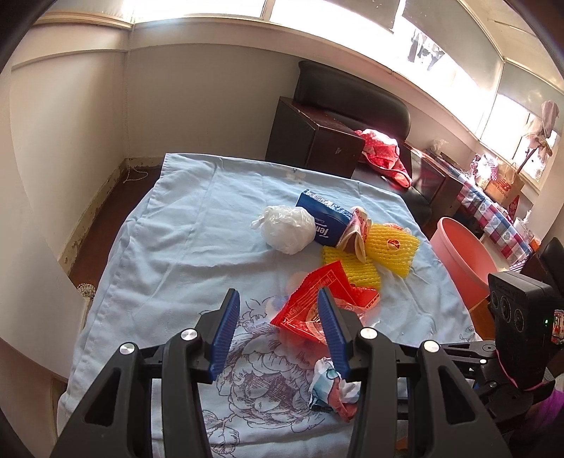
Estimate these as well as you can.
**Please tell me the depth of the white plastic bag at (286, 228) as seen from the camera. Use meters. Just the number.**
0.235

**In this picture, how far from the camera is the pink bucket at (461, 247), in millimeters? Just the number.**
431

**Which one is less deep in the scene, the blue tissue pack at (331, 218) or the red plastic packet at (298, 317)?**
red plastic packet

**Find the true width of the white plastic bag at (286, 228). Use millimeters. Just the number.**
65

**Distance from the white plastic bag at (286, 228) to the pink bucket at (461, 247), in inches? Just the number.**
20.4

